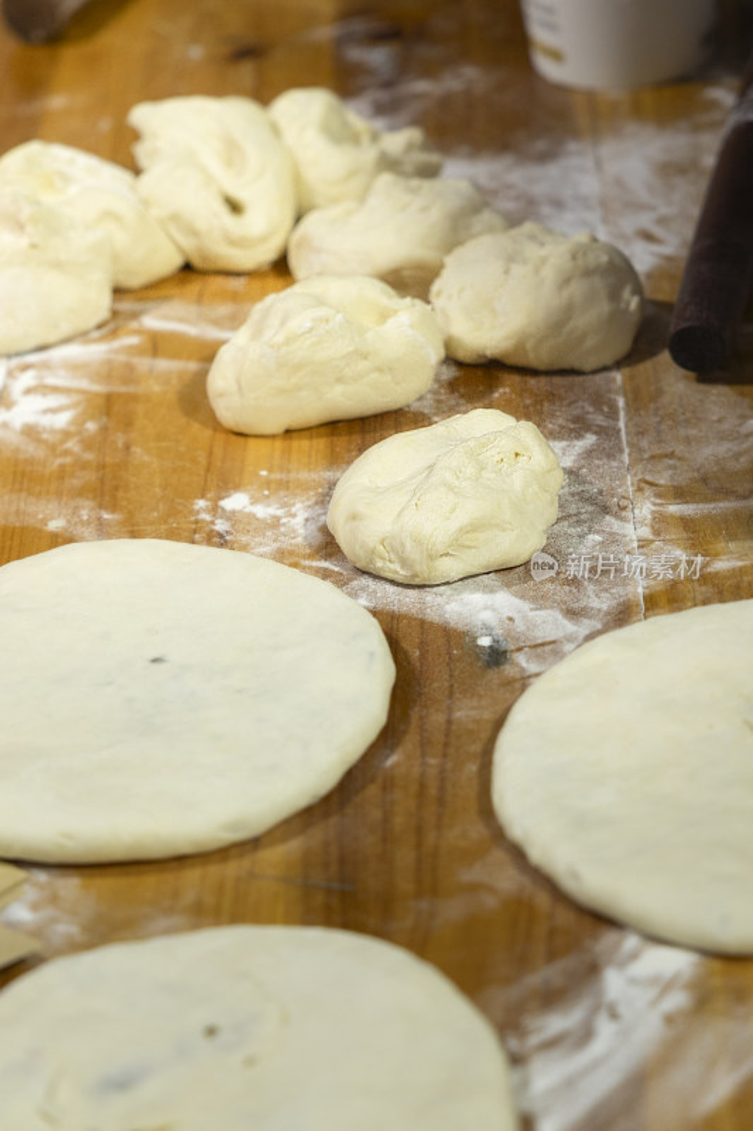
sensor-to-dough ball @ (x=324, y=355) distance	29.7 in
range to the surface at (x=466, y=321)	31.1 in
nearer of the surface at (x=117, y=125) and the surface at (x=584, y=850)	the surface at (x=584, y=850)
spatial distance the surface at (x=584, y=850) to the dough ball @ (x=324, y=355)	10.1 in
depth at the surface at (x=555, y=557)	27.9 in
